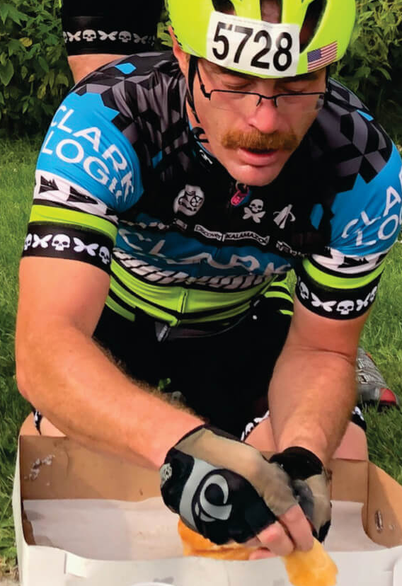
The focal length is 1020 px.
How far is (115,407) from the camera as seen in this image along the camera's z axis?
7.90ft

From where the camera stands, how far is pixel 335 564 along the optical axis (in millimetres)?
2153

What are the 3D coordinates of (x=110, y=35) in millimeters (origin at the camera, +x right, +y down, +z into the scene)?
(-346, -980, 3860)

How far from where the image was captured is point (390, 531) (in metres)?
2.71

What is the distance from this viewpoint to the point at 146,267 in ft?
11.0

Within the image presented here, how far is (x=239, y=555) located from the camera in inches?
88.0

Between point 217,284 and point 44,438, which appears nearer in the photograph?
point 44,438

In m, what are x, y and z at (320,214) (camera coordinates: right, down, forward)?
(0.35, -0.23, 3.01)

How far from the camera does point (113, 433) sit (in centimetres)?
240

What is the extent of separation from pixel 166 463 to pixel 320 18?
1.20 meters

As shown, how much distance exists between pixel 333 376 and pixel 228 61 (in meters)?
1.01

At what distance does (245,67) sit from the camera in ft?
8.18

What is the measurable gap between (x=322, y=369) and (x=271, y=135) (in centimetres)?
80

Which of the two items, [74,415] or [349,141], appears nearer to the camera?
[74,415]

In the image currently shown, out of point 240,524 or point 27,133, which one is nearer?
point 240,524

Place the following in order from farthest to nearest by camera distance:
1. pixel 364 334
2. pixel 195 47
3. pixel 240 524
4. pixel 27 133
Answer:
pixel 27 133 > pixel 364 334 > pixel 195 47 > pixel 240 524

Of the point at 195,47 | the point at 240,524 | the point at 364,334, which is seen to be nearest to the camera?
the point at 240,524

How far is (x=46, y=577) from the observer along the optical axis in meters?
2.11

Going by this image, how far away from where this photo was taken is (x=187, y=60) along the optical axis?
2.73 metres

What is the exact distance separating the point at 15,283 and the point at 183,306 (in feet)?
7.88

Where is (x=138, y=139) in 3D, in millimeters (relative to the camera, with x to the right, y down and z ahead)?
(-174, -428, 2833)

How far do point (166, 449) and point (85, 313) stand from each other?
510mm

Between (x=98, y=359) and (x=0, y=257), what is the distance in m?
3.84
